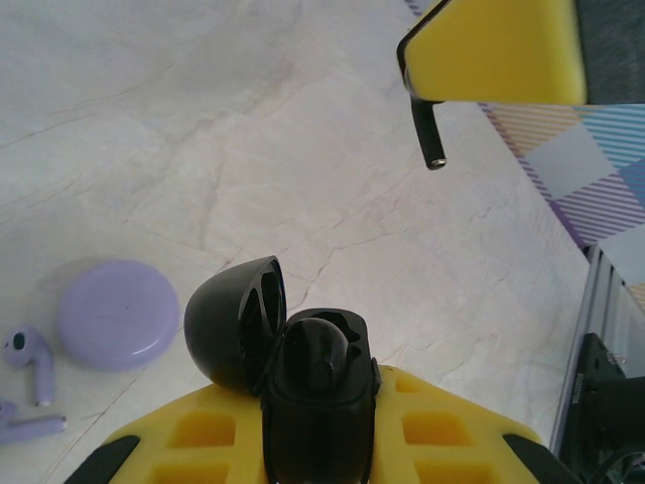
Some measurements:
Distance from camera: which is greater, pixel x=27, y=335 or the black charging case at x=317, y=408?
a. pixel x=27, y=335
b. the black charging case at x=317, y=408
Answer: a
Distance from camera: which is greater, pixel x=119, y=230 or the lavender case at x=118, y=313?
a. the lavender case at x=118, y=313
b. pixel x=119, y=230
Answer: b
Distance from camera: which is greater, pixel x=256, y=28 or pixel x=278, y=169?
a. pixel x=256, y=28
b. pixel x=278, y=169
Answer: a
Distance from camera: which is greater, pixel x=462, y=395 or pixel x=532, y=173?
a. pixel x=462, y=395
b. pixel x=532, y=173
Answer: b
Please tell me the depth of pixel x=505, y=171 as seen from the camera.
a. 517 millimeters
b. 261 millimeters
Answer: a
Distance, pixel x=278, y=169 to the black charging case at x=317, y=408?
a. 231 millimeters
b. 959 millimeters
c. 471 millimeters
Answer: a
